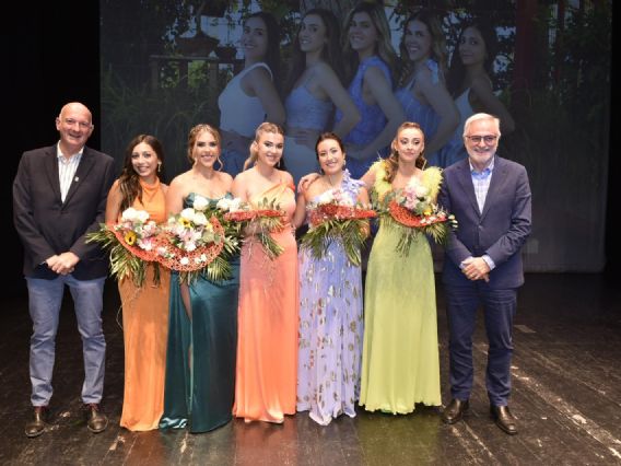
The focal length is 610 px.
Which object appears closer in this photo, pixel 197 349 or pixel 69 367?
pixel 197 349

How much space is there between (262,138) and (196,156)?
0.41 m

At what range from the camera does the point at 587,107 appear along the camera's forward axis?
983cm

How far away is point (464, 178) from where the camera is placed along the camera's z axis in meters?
3.62

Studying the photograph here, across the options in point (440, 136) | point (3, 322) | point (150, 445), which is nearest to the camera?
point (150, 445)

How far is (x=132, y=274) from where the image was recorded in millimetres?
3370

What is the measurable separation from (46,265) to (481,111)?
7529 mm

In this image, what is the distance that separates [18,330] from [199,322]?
3.43 meters

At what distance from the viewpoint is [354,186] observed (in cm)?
380

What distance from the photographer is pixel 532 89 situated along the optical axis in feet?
31.5

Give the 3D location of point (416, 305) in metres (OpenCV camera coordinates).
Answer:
(0.65, 0.45, 3.80)

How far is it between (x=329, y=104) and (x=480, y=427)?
6.27 meters

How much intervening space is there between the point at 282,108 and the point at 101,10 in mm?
2989

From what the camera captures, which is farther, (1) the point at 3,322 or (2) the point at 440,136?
(2) the point at 440,136

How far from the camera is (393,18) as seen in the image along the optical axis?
29.8 ft

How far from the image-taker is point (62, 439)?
3399mm

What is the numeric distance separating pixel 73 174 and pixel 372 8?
6.65 meters

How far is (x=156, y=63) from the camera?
901 cm

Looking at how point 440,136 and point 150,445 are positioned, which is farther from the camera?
point 440,136

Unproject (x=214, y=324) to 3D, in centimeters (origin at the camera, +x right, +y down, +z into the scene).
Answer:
(-55, 53, 352)

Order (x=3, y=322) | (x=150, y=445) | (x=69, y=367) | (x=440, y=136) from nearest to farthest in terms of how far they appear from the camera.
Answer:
1. (x=150, y=445)
2. (x=69, y=367)
3. (x=3, y=322)
4. (x=440, y=136)

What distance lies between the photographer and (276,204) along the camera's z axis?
12.0 ft

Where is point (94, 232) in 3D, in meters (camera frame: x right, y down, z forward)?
(-1.23, 0.00, 3.46)
